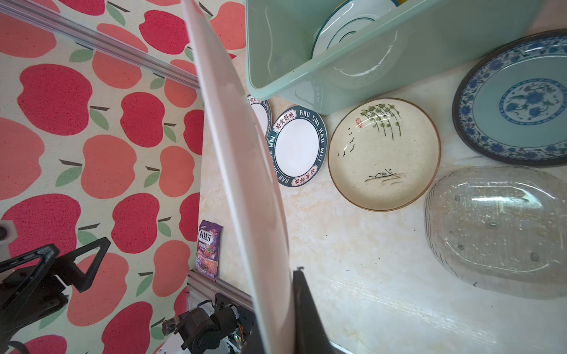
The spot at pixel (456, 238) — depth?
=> about 11.0 inches
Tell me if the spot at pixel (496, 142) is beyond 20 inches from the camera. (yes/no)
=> no
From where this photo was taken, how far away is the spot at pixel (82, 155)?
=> about 22.9 inches
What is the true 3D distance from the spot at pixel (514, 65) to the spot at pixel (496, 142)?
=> about 3.7 inches
